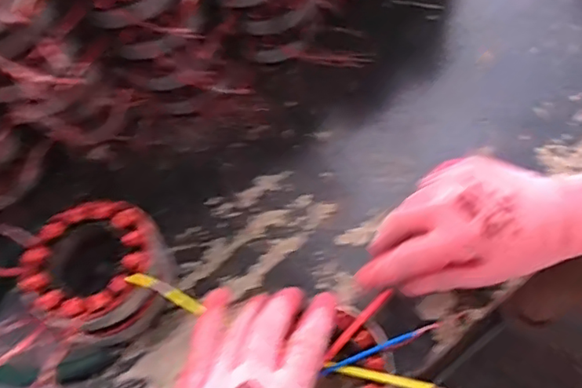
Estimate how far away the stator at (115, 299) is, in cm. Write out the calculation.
Edges: (16, 277), (175, 276)
Physical size: about 11.3 cm
Apparent size = sqrt((175 - 16)^2 + (277 - 276)^2) = 159 px
Focal length: about 570 px
Distance from the camera = focal length * physical size / apparent size = 570 * 11.3 / 159 = 40.5 cm
